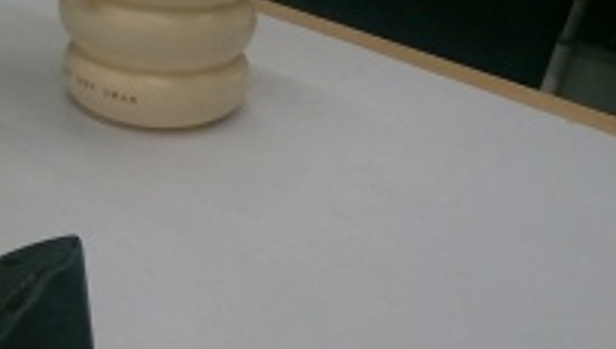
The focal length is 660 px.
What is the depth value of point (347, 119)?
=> 40.3 cm.
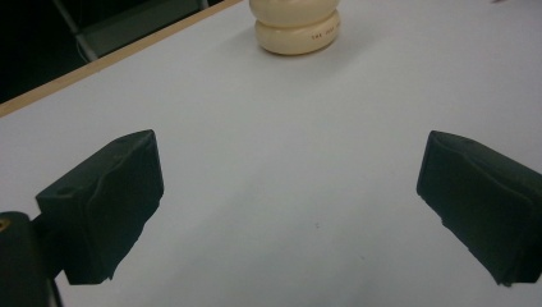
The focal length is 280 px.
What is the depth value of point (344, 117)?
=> 23.9 cm.
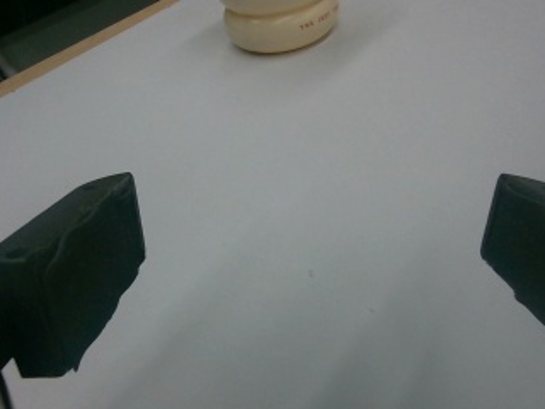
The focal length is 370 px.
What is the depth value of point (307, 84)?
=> 28.1 cm.
